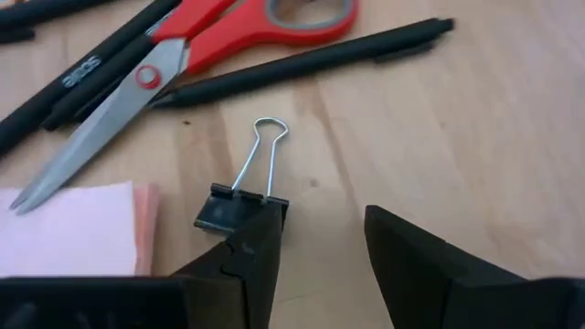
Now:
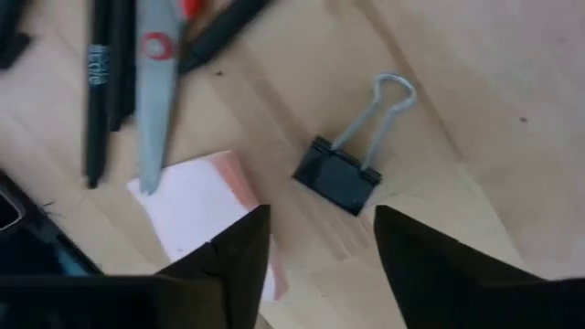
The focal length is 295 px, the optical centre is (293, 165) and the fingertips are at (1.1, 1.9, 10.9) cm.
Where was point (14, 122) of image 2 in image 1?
out of view
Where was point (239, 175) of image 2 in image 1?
[149, 214]
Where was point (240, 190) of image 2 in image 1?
[142, 230]
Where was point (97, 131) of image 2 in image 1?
[25, 122]
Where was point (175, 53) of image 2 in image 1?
[159, 89]
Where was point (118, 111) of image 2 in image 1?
[65, 113]
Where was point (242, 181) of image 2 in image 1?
[150, 221]
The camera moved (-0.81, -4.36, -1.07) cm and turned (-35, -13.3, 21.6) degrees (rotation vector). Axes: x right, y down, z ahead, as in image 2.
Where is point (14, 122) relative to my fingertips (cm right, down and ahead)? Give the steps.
In image 1: out of view, so can't triangulate
Estimated depth ≈ 17.0 cm
Right of the camera ≈ -16.4 cm
Down from the camera ≈ -2.5 cm
From the fingertips = (right, down, depth) - fingertips = (-16.4, -2.5, 17.0) - (1.1, 1.9, 10.9) = (-17.5, -4.4, 6.1) cm
Between the fingers? no
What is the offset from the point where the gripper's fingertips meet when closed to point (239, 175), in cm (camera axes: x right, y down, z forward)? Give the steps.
In image 1: (149, 214)
Lens distortion: small
Without the rotation = (149, 214) rotated by (35, 13.3, -21.6) degrees = (215, 69)
Shift in y = 69 - 175 = -106 px
Pixels from centre = 69 - 165 = -96 px
Depth = (focal length × move down - pixels from centre × move ahead) / shift = (295 × (-4.36) - (-96) × (-1.07)) / (-106) = (-1286.2 - 102.72) / (-106) = -1388.92 / (-106) = 13.1 cm
Right of the camera = (x - centre x) × depth / focal length = (239 - 293) × 13.1 / 295 = -2.4 cm
Down from the camera = (y - centre y) × depth / focal length = (175 - 165) × 13.1 / 295 = 0.4 cm
From the fingertips = (right, down, depth) - fingertips = (-2.4, 0.4, 13.1) - (1.1, 1.9, 10.9) = (-3.5, -1.5, 2.2) cm
Between the fingers? no
